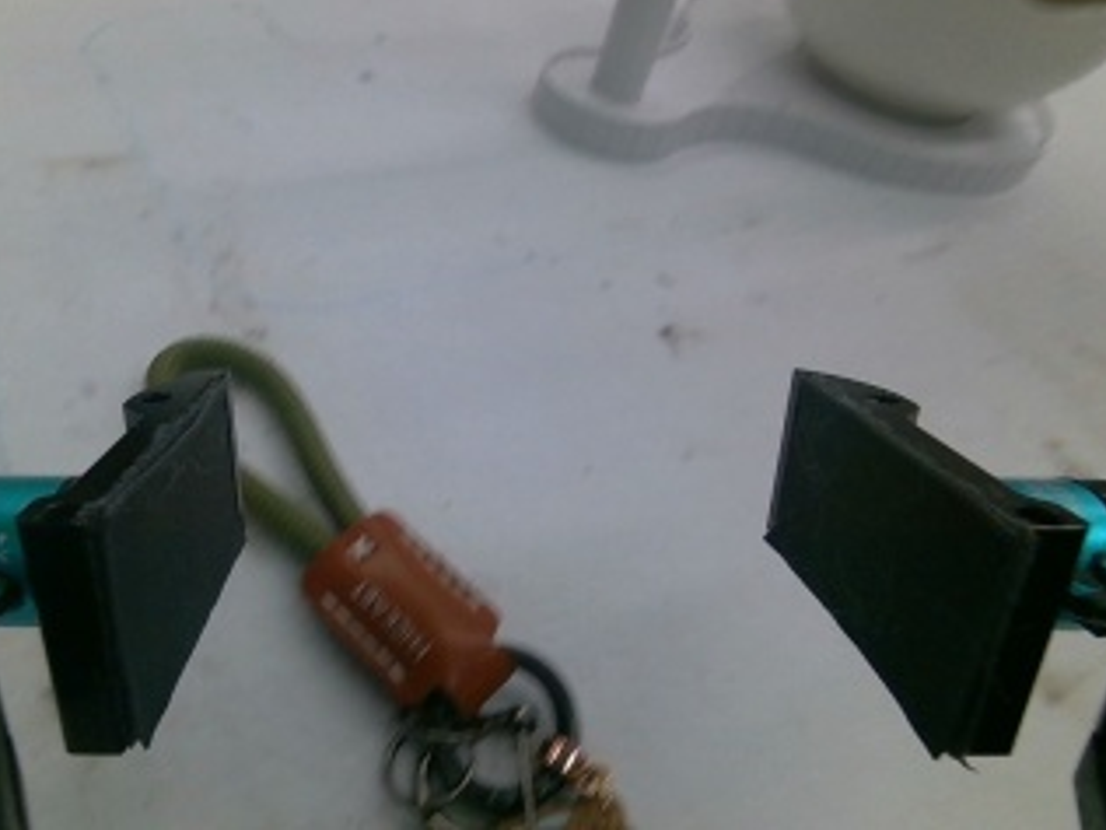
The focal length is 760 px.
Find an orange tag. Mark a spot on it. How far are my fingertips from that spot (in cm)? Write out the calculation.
Where the fingertips would meet: at (506, 460), depth ≈ 11.4 cm
Orange tag: at (400, 611), depth ≈ 13.6 cm
Forward = object depth − fingertip depth = 13.6 − 11.4 = 2.2 cm
Right of the fingertips ≈ -1.7 cm
Down from the fingertips ≈ 2.9 cm
Straight-line distance = √(forward² + right² + down²) = √(2.2² + (-1.7)² + 2.9²) = 4.0 cm
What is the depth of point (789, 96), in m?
0.308
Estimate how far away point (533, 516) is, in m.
0.172
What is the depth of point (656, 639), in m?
0.157
